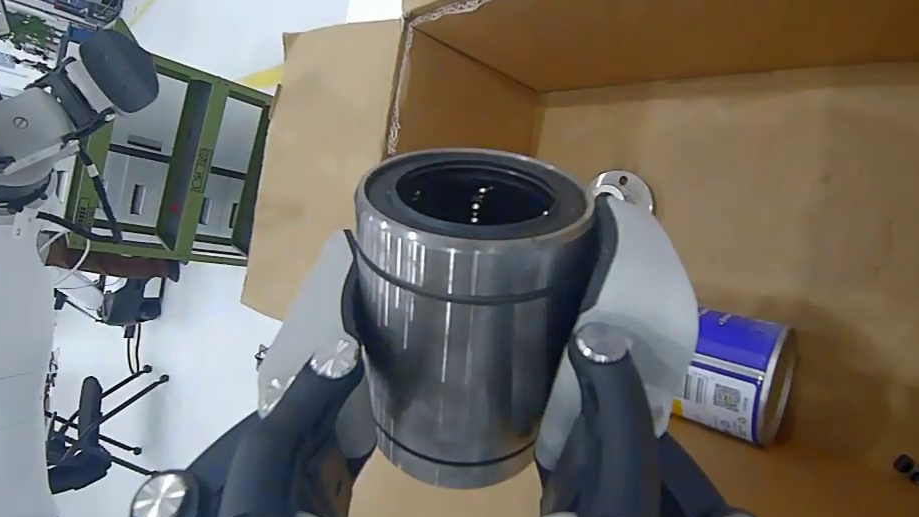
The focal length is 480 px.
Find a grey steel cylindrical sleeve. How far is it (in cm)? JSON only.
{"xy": [467, 316], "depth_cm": 9.0}
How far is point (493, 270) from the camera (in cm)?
8.5
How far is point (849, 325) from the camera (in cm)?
25.1
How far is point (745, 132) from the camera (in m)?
0.30
